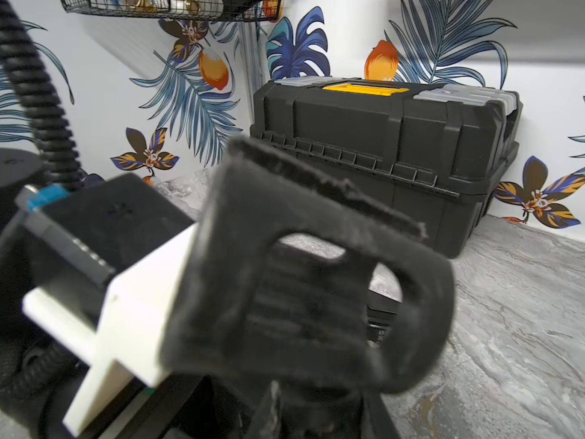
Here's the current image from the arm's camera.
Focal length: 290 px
Quick one: depth of the black toolbox at (x=384, y=132), in m? Answer in JSON. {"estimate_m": 0.377}
how much do we shift the wrist sideways to center the fingers on the black toolbox at (x=384, y=132)
Answer in m. Answer in JSON. Use signs: + is right. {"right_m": 0.076}
